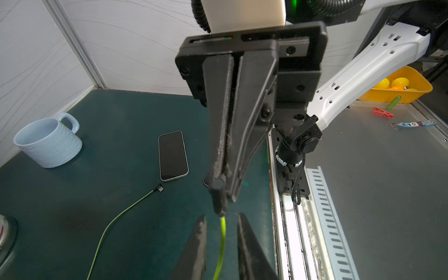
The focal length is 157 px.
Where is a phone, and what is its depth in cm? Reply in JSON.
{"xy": [173, 156], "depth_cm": 43.6}
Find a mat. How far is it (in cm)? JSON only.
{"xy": [109, 116], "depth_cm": 54.9}
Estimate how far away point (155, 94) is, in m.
0.634
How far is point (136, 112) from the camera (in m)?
0.563
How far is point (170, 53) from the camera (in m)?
0.582
